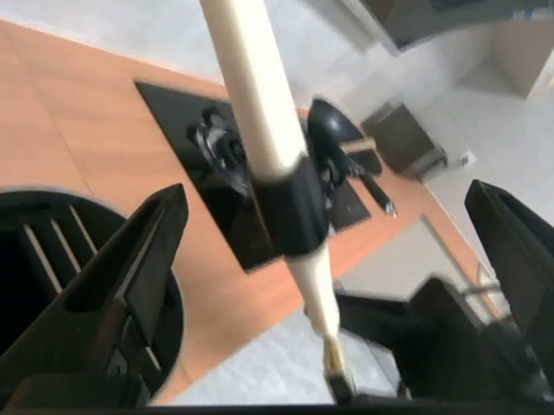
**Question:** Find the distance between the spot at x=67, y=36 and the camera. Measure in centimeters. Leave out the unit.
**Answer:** 68.6

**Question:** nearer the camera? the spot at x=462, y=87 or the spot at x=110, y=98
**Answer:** spot at x=110, y=98

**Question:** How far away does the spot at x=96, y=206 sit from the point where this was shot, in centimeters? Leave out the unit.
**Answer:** 24.4

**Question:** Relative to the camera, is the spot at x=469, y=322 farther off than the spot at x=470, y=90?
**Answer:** No

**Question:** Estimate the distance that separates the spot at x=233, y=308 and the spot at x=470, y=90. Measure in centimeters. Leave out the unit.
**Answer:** 196.6

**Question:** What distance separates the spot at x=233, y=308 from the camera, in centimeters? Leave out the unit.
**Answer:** 58.9

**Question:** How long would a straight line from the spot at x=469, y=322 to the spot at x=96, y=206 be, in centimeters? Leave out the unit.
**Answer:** 22.6

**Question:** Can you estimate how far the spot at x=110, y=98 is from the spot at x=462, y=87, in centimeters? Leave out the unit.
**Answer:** 194.6

